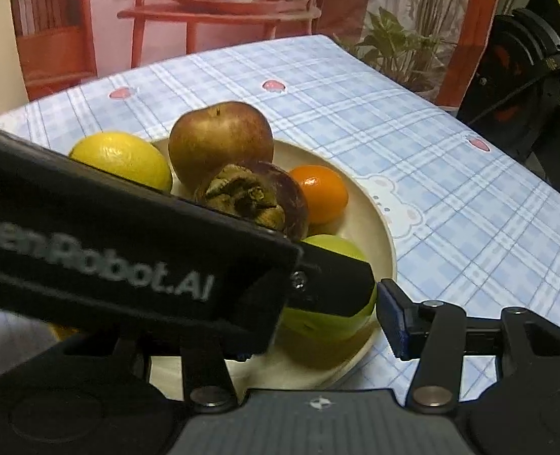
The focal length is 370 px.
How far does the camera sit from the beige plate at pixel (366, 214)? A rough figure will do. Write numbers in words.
Twenty-two centimetres
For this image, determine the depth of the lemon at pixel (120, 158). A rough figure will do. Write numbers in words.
Eighteen centimetres
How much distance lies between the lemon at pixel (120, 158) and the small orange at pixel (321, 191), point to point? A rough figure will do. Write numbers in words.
Eleven centimetres
